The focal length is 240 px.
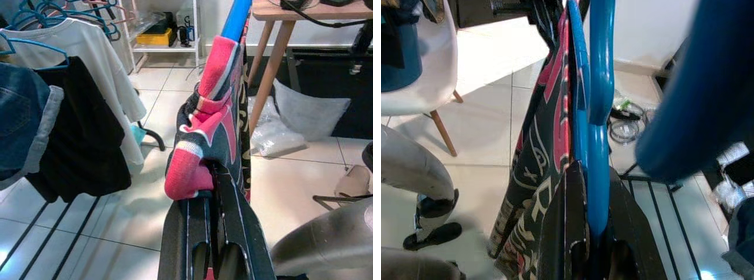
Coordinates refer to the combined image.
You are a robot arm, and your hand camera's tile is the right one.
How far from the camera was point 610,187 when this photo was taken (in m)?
0.08

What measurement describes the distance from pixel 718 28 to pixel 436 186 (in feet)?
2.18

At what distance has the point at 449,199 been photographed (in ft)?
2.18

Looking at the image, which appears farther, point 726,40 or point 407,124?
point 407,124

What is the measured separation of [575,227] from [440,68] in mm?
1008

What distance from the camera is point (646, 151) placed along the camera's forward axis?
8.1 centimetres

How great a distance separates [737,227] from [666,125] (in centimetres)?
74.0

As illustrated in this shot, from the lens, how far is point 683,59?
0.07 metres

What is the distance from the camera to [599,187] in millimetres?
70

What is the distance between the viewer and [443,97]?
89.1 cm

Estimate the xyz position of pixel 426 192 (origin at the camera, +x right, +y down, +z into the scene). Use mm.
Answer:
(-351, 139, 591)

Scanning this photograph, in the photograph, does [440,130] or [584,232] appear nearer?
[584,232]

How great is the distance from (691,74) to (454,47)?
1.00 metres

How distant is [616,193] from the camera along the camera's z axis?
0.08 metres

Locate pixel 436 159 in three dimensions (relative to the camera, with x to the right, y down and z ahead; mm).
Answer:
(-325, 57, 589)

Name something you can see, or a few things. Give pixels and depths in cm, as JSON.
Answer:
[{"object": "blue bar", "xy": [598, 151], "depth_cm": 7.2}]

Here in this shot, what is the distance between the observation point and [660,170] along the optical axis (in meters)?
0.08

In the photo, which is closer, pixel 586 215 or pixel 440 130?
pixel 586 215
